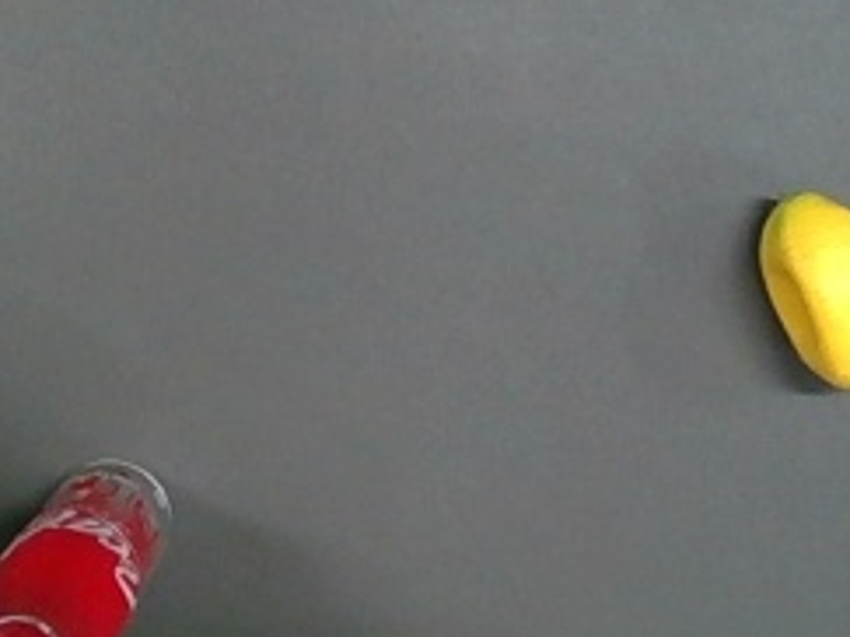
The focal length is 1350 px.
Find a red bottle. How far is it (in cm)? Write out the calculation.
Location: (68, 579)
Edges: (12, 547), (116, 635)
Apparent size = √((116 - 12)² + (635 - 547)²) = 136 px
True size ≈ 5.0 cm
Depth = focal length × true size / apparent size = 1350 × 5.0 / 136 = 49.6 cm
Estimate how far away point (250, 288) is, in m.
0.590
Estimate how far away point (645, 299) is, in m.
0.592
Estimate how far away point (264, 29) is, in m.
0.576
